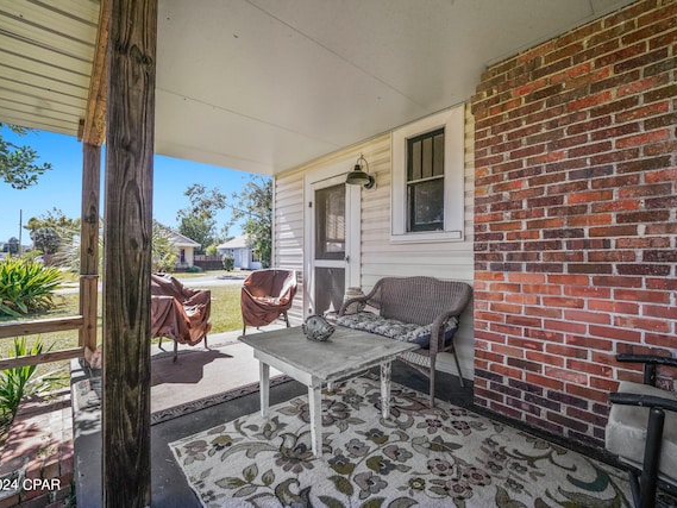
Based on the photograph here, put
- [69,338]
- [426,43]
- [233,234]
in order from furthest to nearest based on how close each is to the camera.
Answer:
[233,234] > [69,338] > [426,43]

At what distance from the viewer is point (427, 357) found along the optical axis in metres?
2.43

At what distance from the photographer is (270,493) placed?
1.53 metres

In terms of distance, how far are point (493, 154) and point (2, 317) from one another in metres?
7.90

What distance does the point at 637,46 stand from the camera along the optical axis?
1626mm

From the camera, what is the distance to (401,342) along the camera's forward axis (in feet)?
7.24

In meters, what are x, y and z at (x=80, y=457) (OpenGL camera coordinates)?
(-1.47, -1.16, -1.86)

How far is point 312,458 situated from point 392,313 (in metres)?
1.77

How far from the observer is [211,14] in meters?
1.86

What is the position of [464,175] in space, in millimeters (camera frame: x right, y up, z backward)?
(1201, 743, -2859)

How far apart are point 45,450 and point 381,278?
2.92 metres

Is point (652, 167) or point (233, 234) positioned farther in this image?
point (233, 234)

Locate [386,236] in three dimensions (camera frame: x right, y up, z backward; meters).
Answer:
(0.58, 0.21, -3.67)

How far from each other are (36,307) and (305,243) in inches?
219

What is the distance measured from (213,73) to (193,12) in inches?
25.7

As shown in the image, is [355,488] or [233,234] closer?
[355,488]

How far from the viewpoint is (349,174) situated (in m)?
3.66

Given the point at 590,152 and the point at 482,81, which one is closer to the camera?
the point at 590,152

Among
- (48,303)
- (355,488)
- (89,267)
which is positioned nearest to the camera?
(355,488)

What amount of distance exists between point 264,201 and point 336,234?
305 inches

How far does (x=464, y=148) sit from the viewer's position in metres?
2.86

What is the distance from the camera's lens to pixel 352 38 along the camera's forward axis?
2.03m

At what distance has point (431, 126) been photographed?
3168 mm
